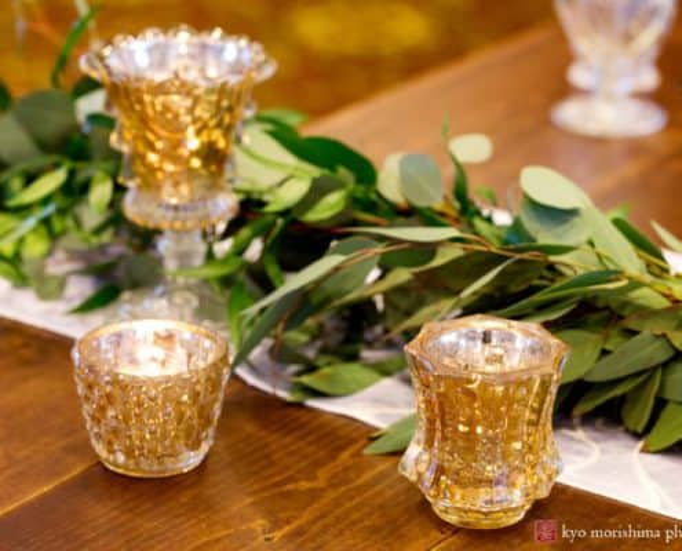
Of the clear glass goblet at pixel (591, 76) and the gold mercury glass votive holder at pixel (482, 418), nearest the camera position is the gold mercury glass votive holder.
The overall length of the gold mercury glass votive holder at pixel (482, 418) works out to 86 mm.
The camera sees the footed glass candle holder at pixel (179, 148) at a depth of 1069 mm.
